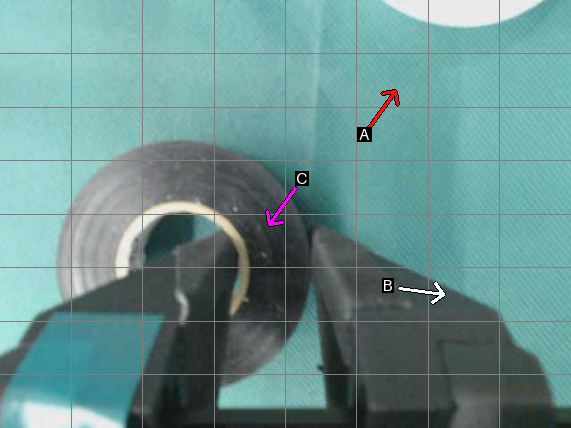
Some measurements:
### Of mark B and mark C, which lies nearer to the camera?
mark B

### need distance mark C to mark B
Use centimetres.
~6.4 cm

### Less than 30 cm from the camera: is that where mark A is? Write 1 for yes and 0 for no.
1

